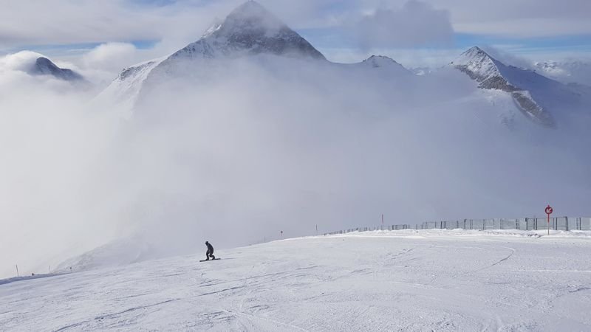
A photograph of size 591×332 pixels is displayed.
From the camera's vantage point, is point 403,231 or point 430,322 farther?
point 403,231

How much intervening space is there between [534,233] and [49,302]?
87.0 ft

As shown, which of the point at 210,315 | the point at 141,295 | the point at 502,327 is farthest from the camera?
the point at 141,295

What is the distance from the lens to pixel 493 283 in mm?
17766

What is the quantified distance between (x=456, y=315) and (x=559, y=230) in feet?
75.6

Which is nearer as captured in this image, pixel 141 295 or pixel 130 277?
pixel 141 295

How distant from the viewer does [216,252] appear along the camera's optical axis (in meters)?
42.4

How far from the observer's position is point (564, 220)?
36.6 meters

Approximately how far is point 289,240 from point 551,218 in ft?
81.2

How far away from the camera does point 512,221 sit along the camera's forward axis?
40.0 m

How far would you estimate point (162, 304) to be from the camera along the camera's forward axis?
1762cm

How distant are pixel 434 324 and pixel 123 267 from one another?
81.1ft

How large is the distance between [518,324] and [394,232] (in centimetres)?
3356

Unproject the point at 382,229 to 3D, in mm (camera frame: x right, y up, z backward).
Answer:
(7943, -5848, -51188)

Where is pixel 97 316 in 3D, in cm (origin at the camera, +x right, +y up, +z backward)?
(-580, -442, -1636)

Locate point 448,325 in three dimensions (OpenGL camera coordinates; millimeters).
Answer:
(3588, -3744, -13094)

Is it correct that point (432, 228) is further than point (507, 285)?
Yes

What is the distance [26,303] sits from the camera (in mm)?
20953

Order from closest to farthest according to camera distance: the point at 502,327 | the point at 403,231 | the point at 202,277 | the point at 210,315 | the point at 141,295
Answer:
the point at 502,327 < the point at 210,315 < the point at 141,295 < the point at 202,277 < the point at 403,231

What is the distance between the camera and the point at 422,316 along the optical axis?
14047 millimetres

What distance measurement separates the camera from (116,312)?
16797 millimetres

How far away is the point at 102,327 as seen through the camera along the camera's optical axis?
1485 cm

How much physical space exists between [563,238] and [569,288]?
50.3ft
